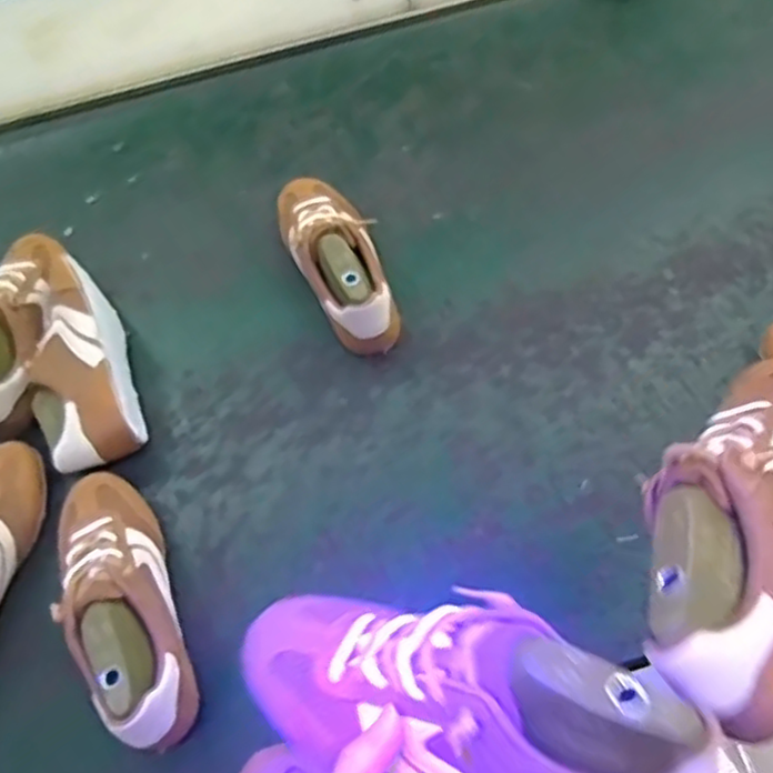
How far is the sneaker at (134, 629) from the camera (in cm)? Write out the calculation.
Edge pixels: (86, 475), (150, 751)
Physical size across the view ≈ 22.4 cm
Size in pixels = √((150 − 86)² + (751 − 475)²) = 283 px
Focal length ≈ 760 px
Depth = focal length × physical size / size in pixels = 760 × 22.4 / 283 = 60.2 cm
